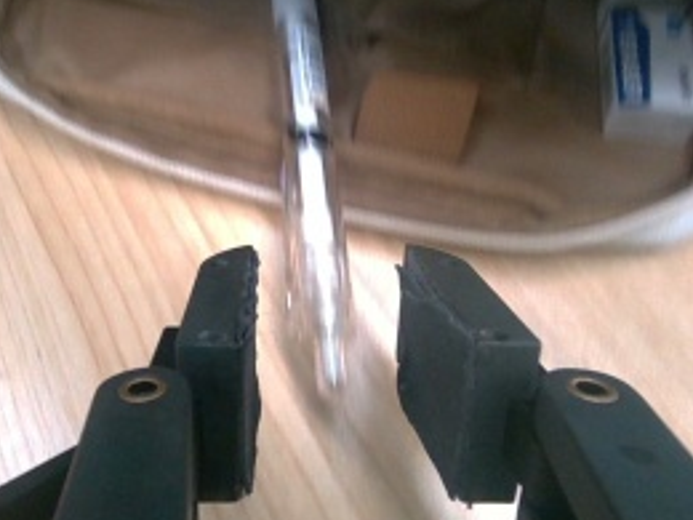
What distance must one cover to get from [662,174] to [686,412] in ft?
0.17

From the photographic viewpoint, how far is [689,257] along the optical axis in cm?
14.2

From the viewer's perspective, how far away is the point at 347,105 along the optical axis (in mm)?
153

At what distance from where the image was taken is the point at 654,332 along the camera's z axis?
0.13 meters

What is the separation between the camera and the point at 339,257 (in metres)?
0.13

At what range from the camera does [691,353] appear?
0.13 meters

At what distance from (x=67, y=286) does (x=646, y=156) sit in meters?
0.14

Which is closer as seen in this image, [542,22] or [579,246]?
[579,246]

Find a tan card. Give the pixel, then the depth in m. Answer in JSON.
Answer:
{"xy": [414, 110], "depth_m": 0.146}

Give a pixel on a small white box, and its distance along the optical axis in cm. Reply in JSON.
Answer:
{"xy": [651, 60], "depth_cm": 14.4}

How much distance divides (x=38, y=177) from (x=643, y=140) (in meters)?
0.16

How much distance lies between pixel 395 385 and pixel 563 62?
0.313 feet

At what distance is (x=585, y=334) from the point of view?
0.13 meters

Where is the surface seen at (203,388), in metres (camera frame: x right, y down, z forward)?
(-0.018, 0.016, 0.072)

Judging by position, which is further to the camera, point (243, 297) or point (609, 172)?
point (609, 172)

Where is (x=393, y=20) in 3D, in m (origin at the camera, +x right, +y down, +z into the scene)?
(0.013, -0.067, 0.164)

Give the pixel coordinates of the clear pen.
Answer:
(310, 233)

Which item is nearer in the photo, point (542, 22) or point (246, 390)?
point (246, 390)

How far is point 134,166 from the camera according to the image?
15.4 centimetres

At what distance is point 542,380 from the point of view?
0.07 meters
